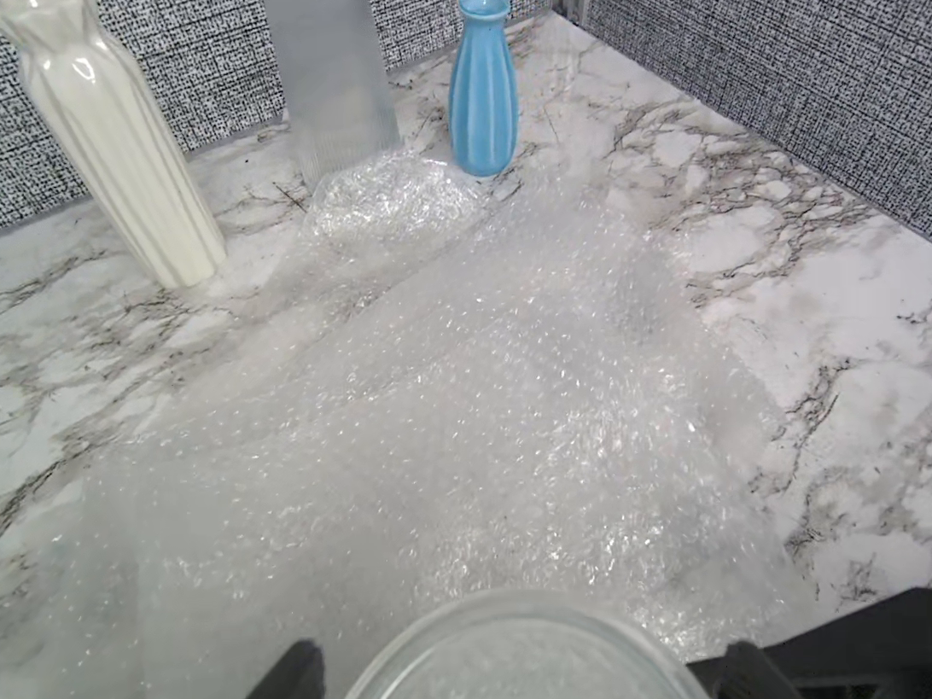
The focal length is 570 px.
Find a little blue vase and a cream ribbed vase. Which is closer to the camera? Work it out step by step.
Little blue vase: pixel (481, 89), depth ~ 44.4 cm
Cream ribbed vase: pixel (107, 119), depth ~ 32.6 cm
Depths: 32.6 < 44.4
Answer: cream ribbed vase
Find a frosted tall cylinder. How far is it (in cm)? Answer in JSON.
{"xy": [318, 20], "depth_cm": 39.2}
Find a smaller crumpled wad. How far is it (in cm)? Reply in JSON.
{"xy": [392, 200], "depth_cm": 46.9}
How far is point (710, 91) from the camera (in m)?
0.62
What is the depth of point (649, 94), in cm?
56.5
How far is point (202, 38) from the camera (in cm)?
50.5
